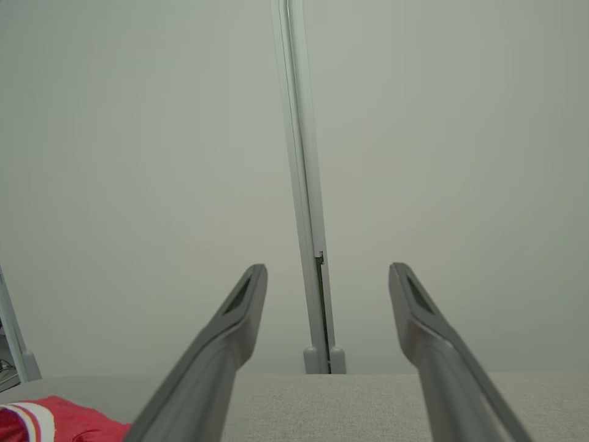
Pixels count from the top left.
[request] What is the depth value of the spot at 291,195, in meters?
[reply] 0.738 m
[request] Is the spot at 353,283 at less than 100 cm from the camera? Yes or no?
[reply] Yes
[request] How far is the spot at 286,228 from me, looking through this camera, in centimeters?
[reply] 75.1 cm
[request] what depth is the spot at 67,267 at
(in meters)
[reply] 0.914 m
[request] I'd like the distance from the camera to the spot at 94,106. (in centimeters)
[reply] 82.6 cm
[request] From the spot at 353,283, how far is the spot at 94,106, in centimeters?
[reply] 79.1 cm
